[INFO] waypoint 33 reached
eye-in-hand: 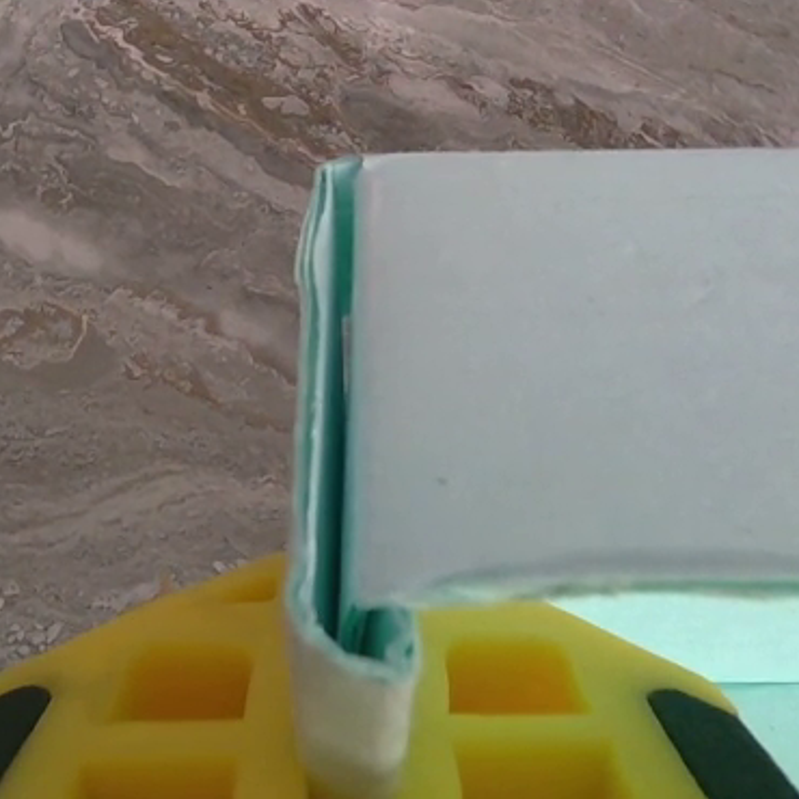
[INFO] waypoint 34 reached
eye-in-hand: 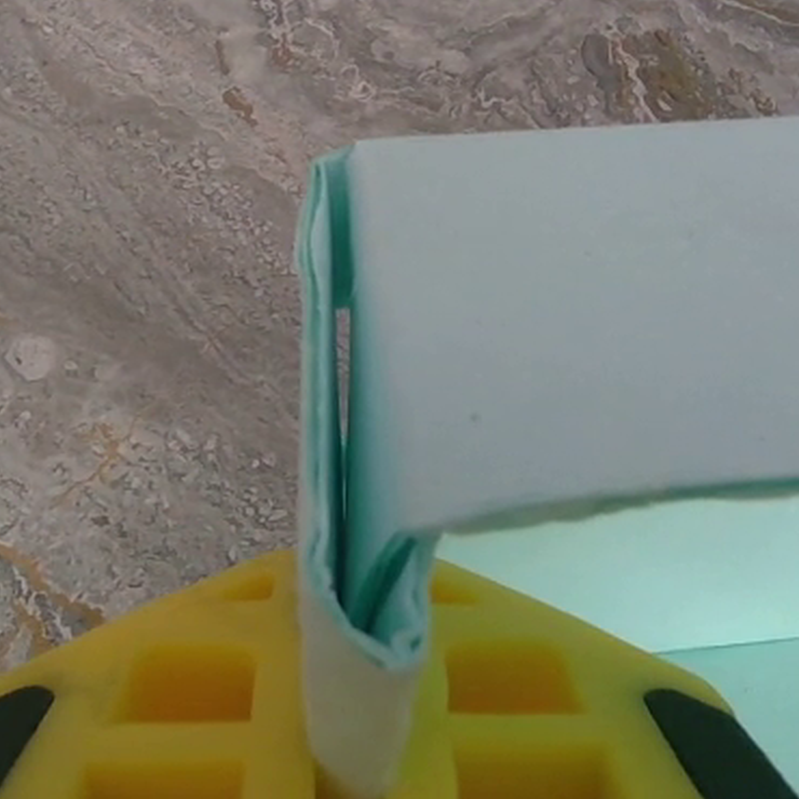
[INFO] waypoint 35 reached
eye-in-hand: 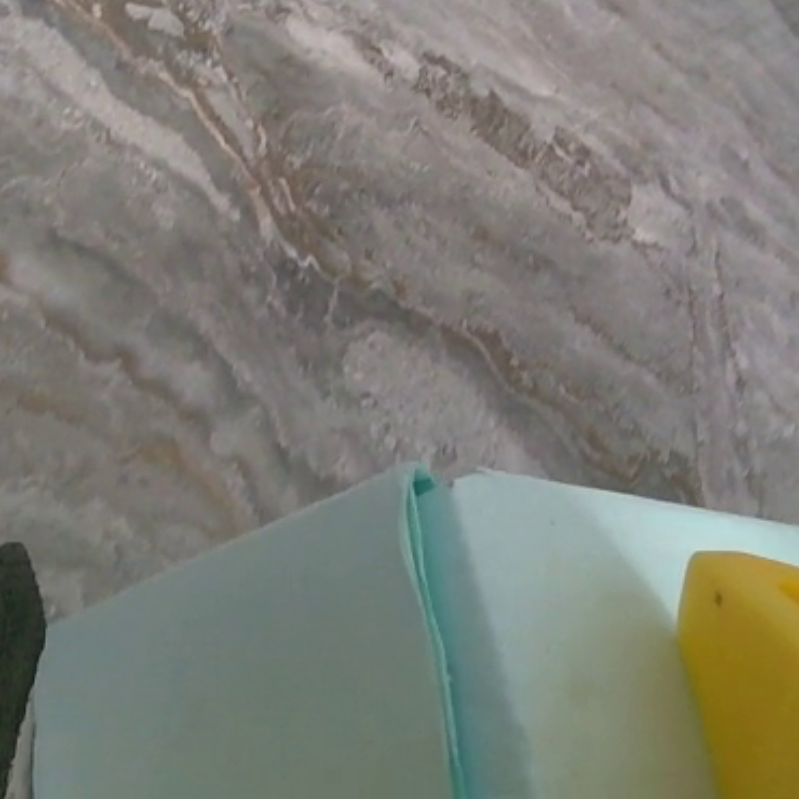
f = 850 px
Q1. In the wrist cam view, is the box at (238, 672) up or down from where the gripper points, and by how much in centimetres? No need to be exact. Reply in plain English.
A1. Approximately 2 cm down.

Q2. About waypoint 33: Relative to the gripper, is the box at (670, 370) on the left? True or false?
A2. False.

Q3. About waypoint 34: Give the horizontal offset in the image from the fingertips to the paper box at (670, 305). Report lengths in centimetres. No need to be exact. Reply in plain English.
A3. 3 cm right, approximately.

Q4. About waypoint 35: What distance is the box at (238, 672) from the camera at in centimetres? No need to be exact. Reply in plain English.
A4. Estimated at 11 cm.

